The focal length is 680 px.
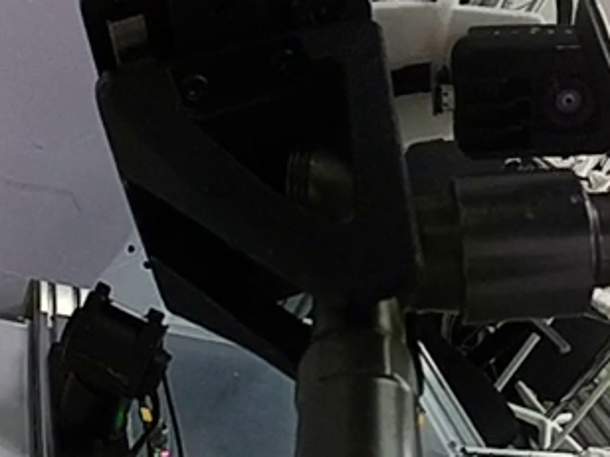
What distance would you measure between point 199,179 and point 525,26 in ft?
0.340

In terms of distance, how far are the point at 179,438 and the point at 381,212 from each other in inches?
22.33

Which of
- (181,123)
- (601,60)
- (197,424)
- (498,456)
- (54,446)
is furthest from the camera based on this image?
(498,456)

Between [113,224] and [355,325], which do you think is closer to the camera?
[355,325]

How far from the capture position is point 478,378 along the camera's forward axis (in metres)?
1.549

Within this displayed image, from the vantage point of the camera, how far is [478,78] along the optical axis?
0.557 feet

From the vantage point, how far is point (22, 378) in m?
0.612

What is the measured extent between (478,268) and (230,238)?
4.4 cm

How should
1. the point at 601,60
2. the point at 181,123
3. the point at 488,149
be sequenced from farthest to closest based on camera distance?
1. the point at 488,149
2. the point at 601,60
3. the point at 181,123

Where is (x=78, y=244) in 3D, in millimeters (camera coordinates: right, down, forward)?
(-243, 14, 696)

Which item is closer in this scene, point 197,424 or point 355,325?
point 355,325

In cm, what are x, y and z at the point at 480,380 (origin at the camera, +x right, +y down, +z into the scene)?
(41.9, 36.3, 154.6)

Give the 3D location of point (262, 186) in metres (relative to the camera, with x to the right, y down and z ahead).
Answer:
(-0.007, -0.007, 0.117)

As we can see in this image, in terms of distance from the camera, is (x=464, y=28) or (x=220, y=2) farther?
(x=464, y=28)

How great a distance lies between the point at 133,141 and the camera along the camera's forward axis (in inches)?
5.35

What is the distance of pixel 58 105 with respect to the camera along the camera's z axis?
60.9cm

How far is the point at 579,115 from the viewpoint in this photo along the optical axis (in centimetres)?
17.4

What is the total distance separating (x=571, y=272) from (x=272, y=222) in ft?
0.182

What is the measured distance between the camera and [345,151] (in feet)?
0.419

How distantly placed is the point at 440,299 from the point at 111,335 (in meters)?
0.423

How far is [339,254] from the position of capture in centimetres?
10.5

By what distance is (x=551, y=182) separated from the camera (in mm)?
118

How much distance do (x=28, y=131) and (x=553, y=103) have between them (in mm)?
555
